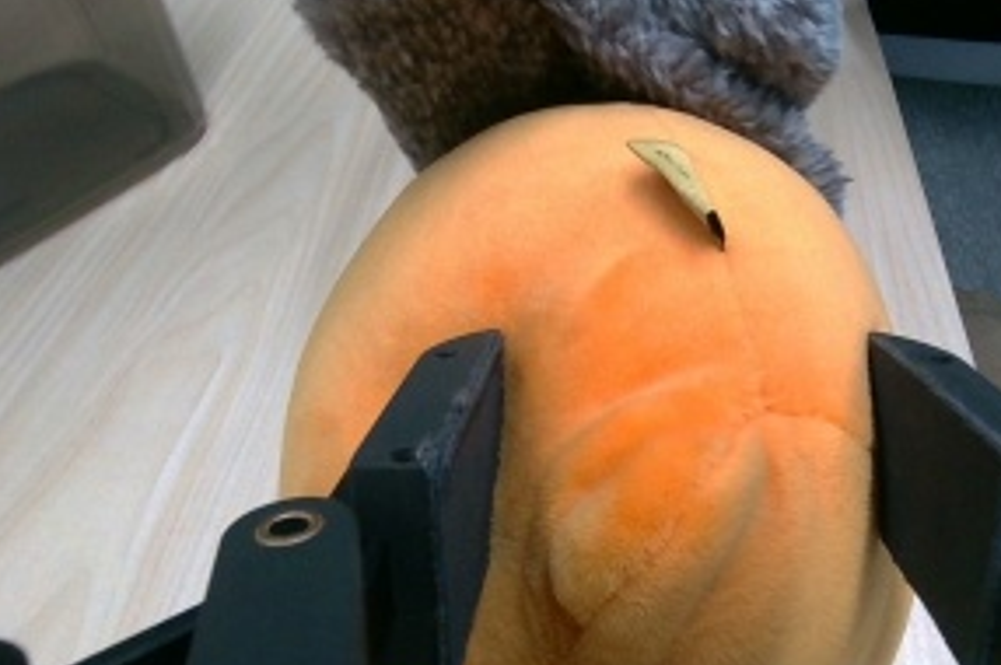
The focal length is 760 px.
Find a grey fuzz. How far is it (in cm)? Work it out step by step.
Location: (575, 26)
Edges: (307, 21), (832, 73)
Size in pixels = √((832 - 307)² + (73 - 21)²) = 528 px
True size ≈ 9.0 cm
Distance from the camera = focal length · true size / size in pixels = 760 · 9.0 / 528 = 13.0 cm
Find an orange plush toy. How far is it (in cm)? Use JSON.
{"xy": [645, 446], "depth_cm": 8.3}
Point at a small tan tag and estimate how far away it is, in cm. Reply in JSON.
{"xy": [673, 176], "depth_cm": 9.5}
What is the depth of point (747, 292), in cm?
9.2
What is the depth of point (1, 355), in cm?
24.5
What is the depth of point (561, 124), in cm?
10.9
